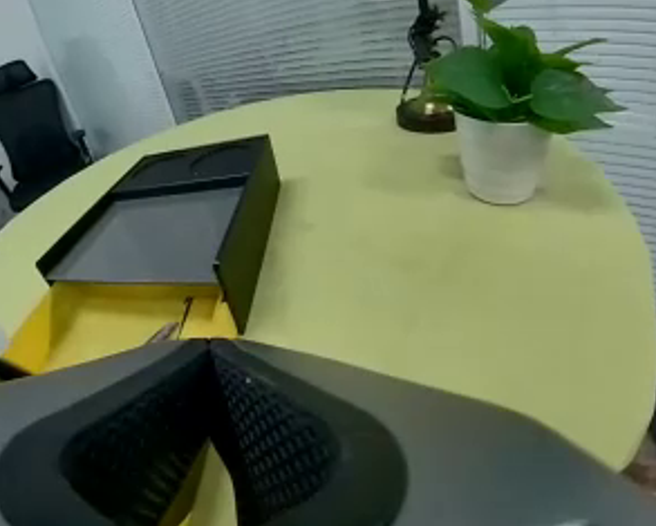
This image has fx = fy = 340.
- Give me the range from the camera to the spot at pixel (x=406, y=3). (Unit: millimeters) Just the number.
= 621
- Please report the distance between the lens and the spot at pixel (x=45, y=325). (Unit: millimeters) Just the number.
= 263
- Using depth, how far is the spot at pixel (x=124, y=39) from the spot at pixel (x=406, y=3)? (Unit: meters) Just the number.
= 1.136
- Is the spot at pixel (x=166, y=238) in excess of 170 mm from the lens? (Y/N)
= Y.
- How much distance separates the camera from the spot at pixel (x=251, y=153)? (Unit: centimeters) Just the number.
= 38.6
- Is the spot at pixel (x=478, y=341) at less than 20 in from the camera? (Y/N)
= Y.
